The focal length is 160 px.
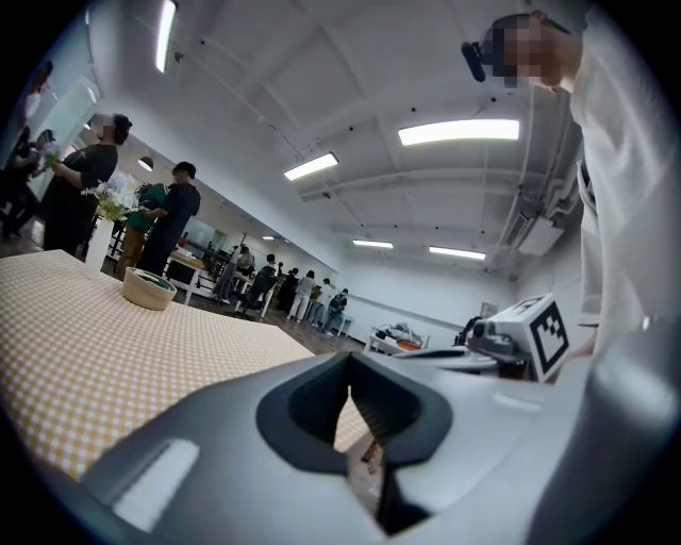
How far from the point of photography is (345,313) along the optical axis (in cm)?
535.1

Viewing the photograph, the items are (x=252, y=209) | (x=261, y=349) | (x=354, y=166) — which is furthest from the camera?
(x=252, y=209)

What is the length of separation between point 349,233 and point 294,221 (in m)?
1.73

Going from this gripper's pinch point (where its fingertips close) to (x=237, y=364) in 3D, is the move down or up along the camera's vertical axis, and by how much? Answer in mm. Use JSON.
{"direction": "down", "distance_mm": 224}

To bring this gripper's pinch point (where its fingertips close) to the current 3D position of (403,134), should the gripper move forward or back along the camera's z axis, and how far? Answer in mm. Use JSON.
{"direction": "forward", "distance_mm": 1194}

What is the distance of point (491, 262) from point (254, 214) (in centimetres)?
586.4

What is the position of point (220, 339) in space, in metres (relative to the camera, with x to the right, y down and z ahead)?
(-0.450, 0.246, 0.480)

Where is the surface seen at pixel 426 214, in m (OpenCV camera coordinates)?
(1.788, -1.249, 3.154)

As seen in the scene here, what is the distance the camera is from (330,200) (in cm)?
394.5

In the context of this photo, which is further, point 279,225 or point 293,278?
point 293,278

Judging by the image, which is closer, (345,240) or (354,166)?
(354,166)

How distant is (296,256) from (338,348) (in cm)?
353.8

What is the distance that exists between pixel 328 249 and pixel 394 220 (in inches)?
95.99

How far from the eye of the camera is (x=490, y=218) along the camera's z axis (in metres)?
2.42

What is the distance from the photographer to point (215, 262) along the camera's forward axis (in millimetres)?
4959

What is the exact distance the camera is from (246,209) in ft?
10.45

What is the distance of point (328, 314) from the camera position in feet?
16.71

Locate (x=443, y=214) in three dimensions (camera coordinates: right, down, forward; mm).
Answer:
(2077, -1203, 2940)

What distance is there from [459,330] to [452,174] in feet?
12.12

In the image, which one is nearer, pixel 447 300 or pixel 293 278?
pixel 447 300

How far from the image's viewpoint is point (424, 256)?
4.33 meters

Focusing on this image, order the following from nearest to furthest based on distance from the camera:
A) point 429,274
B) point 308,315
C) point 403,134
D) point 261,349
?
point 261,349, point 403,134, point 429,274, point 308,315

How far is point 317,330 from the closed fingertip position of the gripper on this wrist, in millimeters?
4678

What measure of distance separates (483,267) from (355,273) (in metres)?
3.93

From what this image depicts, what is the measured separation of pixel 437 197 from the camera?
8.662ft

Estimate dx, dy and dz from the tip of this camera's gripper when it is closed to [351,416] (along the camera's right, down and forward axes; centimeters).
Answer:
(1.3, 33.5, 23.4)

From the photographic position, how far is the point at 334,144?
2.47 meters
